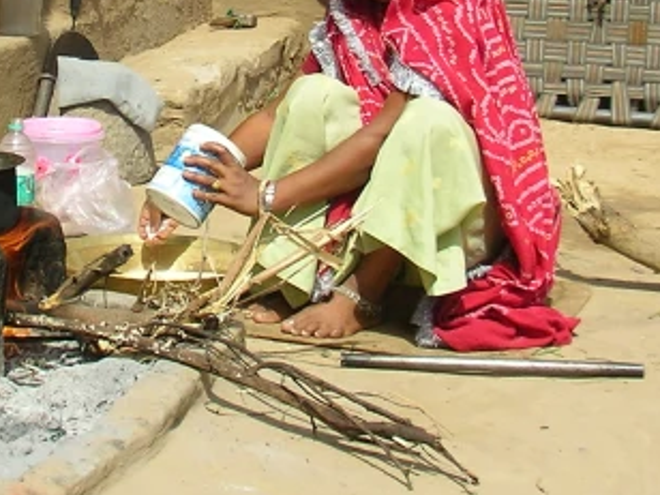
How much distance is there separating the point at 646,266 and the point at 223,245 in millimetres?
1397

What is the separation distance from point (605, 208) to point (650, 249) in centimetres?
29

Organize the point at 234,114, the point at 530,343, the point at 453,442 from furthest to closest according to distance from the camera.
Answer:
the point at 234,114
the point at 530,343
the point at 453,442

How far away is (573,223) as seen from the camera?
217 inches

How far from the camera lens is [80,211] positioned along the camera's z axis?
190 inches

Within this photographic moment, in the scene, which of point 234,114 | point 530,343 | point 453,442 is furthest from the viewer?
point 234,114

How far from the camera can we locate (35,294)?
392 centimetres

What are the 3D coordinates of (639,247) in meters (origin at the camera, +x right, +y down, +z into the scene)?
(0.95, 0.00, 4.81)

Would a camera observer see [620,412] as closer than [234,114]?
Yes

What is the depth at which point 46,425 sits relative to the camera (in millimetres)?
3240

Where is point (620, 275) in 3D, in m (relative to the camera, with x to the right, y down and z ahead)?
(0.91, 0.08, 4.87)

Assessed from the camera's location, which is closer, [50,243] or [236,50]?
[50,243]

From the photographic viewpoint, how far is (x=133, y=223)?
4.96 meters

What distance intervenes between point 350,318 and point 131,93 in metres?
1.77

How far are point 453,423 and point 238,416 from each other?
1.62 ft

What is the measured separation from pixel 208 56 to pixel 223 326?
318cm

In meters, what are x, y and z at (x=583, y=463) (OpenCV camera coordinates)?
(0.54, 0.46, 3.34)

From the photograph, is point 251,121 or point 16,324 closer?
point 16,324

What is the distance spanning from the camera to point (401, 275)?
4.43 metres

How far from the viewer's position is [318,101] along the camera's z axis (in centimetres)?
413

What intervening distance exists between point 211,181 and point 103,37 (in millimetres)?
2781

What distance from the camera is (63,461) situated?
2.91m

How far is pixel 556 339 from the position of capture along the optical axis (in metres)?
4.10
